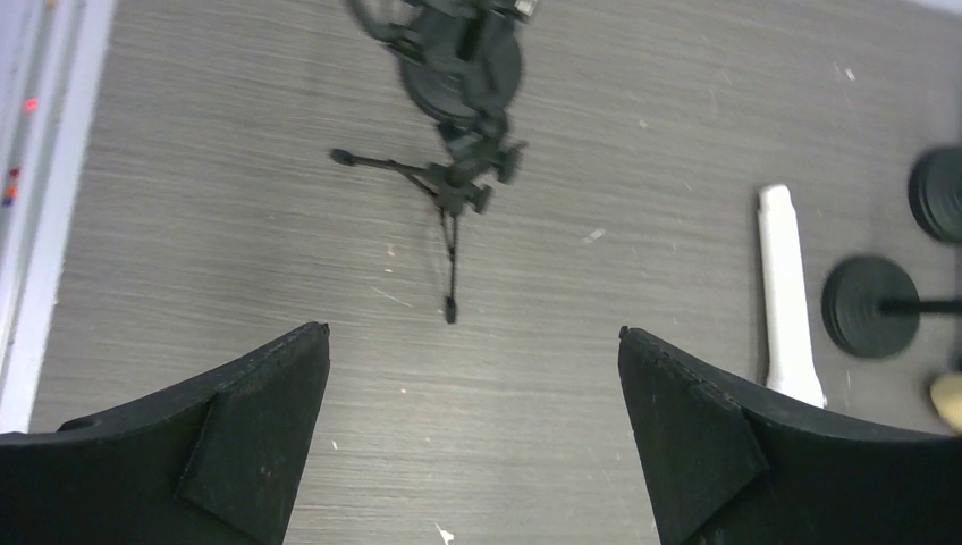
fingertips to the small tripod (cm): 12.7
